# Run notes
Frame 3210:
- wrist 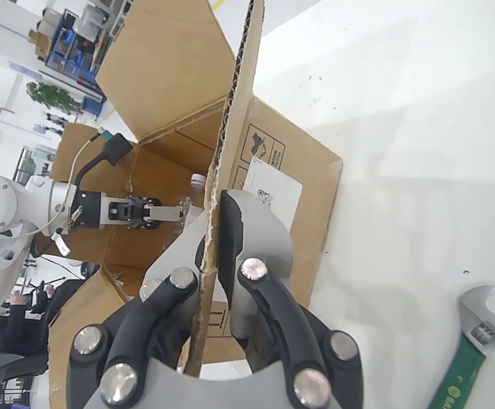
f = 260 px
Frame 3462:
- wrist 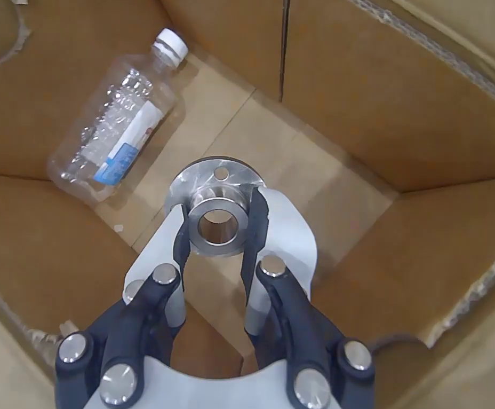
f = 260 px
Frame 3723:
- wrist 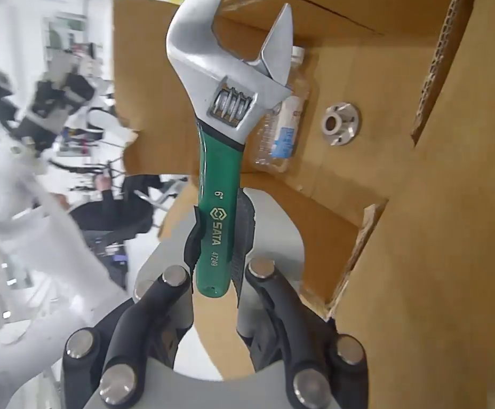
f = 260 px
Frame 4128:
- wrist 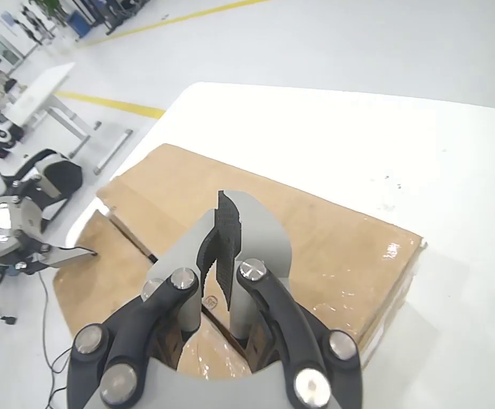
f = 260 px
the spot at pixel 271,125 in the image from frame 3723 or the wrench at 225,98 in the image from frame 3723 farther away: The spot at pixel 271,125 in the image from frame 3723
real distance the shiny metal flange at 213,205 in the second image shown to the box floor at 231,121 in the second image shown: 17.0 centimetres
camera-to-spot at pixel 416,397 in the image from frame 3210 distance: 20.6 centimetres
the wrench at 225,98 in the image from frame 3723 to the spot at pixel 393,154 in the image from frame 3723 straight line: 26.9 centimetres
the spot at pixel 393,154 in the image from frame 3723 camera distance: 30.5 centimetres
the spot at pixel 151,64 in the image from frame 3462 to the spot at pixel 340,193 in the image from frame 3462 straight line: 22.0 centimetres
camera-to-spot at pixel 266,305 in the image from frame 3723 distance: 7.9 centimetres
